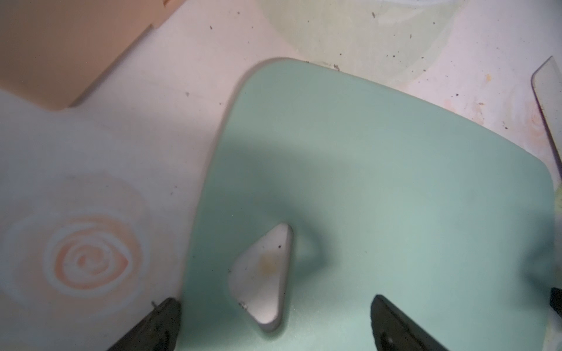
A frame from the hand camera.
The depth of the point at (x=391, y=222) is 129 millimetres.
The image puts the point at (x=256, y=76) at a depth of 107 millimetres.
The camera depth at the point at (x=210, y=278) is 98 millimetres.
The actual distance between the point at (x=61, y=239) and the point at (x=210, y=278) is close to 64 millimetres.
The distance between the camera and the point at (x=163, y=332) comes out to 79 millimetres.
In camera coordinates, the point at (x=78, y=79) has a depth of 74 millimetres.
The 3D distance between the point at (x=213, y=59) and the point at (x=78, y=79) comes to 55 millimetres.
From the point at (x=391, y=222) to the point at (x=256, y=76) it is 118 millimetres.
